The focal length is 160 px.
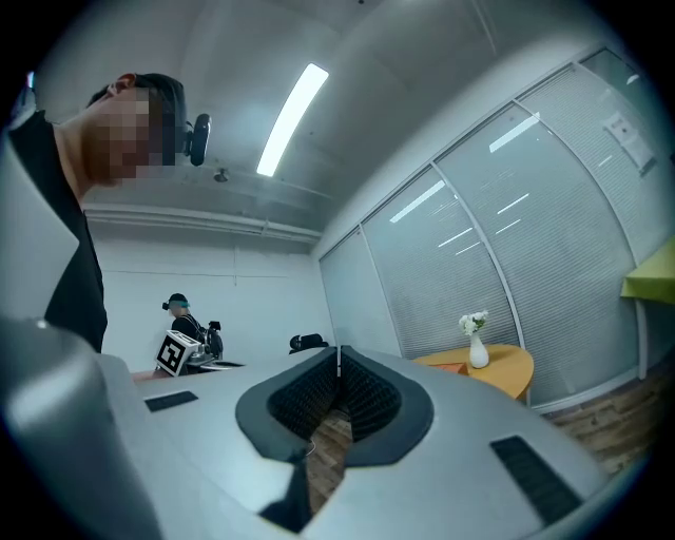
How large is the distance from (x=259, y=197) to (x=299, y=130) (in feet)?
3.966

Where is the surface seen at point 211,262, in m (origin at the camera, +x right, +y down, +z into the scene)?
(-1.883, -0.101, 2.007)

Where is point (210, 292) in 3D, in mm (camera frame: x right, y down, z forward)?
(-1762, 330, 1846)

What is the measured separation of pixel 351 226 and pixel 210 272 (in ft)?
7.071

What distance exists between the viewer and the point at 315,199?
2906 mm

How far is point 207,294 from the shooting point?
5.944 feet

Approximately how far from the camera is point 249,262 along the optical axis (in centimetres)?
234.6

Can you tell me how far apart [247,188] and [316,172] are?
1.182 m

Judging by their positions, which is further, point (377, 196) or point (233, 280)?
point (233, 280)

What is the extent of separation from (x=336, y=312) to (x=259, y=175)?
218.9cm

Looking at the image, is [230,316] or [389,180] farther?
[230,316]

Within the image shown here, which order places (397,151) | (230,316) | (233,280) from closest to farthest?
1. (397,151)
2. (230,316)
3. (233,280)

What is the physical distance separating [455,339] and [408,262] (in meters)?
0.831

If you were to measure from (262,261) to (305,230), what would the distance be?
0.877 meters

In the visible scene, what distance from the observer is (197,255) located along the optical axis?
1920 millimetres

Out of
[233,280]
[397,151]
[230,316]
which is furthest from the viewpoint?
[233,280]

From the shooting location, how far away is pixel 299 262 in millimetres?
2855

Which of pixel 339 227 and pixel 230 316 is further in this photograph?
pixel 339 227

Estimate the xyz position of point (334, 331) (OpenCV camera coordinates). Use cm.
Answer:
(-4.7, 98.6, 239.4)

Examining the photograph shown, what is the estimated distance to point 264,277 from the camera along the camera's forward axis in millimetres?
2381

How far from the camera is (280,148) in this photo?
52.18 inches

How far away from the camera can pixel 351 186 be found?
2212mm

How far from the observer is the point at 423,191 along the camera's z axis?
4.541ft
